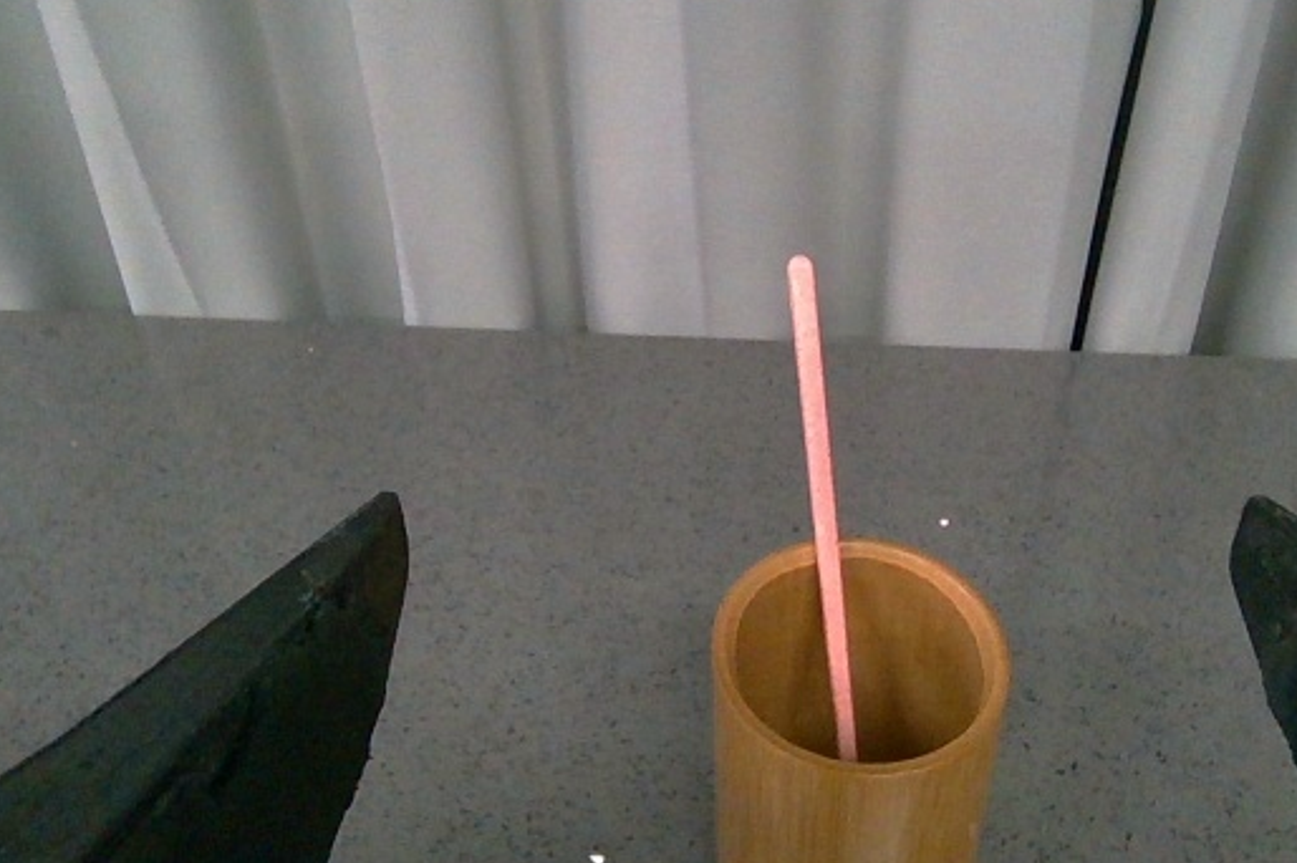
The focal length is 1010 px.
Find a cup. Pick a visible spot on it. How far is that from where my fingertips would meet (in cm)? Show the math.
Where the fingertips would meet: at (796, 523), depth ≈ 10.0 cm
Cup: at (894, 816), depth ≈ 25.3 cm
Ahead = object depth - fingertip depth = 25.3 - 10.0 = 15.3 cm
Right of the fingertips ≈ 3.7 cm
Down from the fingertips ≈ 10.9 cm
Total distance = √(ahead² + right² + down²) = √(15.3² + 3.7² + 10.9²) = 19.1 cm
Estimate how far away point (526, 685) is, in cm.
42.5
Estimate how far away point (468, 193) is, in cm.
61.9
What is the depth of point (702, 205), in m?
0.61
